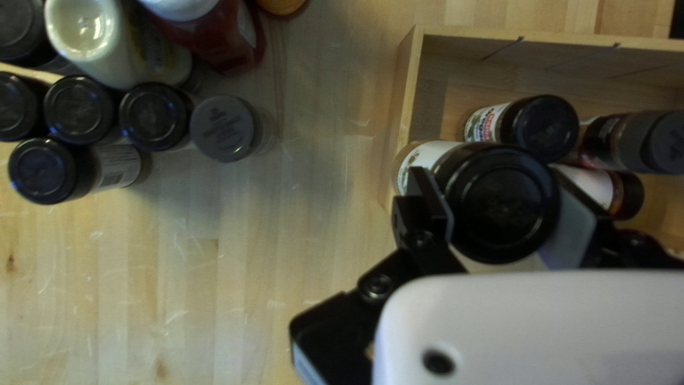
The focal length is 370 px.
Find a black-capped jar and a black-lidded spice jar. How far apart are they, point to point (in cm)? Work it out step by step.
Black-capped jar: pixel (60, 171), depth ≈ 23.8 cm
Black-lidded spice jar: pixel (22, 92), depth ≈ 23.5 cm
Offset across the image ≈ 5.4 cm
Depth offset = 23.8 - 23.5 = 0.3 cm
Straight-line distance = √(offset across the image² + depth offset²) = √(5.4² + 0.3²) = 5.4 cm
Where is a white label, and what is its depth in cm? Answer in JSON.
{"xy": [483, 121], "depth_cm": 29.0}
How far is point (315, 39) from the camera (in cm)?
34.0
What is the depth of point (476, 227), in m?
0.14
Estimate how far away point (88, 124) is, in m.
0.24
